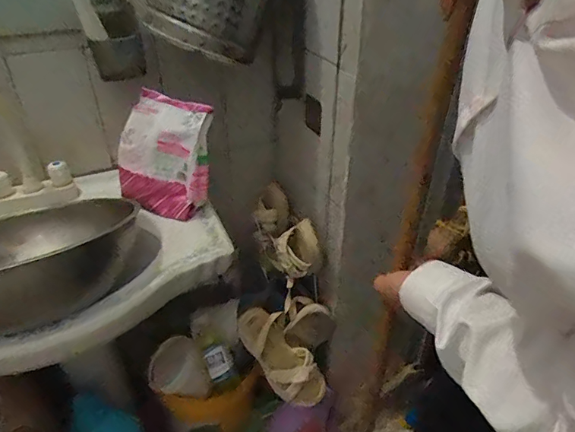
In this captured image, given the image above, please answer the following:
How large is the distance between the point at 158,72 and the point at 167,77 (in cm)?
2.2

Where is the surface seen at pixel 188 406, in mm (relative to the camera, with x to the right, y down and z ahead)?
(-219, 423, 974)

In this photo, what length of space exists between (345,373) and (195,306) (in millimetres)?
406

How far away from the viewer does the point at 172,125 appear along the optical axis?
76.1 cm

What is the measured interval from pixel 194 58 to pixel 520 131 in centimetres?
79.9

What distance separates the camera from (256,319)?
94.7cm

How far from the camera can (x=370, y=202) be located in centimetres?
83.5

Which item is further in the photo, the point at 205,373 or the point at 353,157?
the point at 205,373

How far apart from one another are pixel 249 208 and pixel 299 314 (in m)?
0.275

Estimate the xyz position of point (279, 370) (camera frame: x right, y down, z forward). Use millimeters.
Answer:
(-18, 333, 944)

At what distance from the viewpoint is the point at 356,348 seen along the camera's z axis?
104.6 cm

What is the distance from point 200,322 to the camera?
3.297 feet

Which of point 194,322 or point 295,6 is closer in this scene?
point 295,6

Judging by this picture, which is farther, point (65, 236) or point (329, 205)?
point (329, 205)

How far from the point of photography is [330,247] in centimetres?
90.7

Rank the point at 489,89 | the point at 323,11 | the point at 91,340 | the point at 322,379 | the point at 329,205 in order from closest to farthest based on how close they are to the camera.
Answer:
the point at 489,89, the point at 91,340, the point at 323,11, the point at 329,205, the point at 322,379

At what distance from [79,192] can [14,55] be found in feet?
0.839

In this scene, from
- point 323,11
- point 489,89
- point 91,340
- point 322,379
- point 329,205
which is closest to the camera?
point 489,89

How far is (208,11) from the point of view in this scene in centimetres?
66.7

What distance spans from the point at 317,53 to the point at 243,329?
1.878 feet

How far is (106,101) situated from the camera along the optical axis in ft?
2.734

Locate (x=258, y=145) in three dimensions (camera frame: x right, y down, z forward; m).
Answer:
(-0.066, -0.161, 1.003)

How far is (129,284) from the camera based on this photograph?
66.2cm
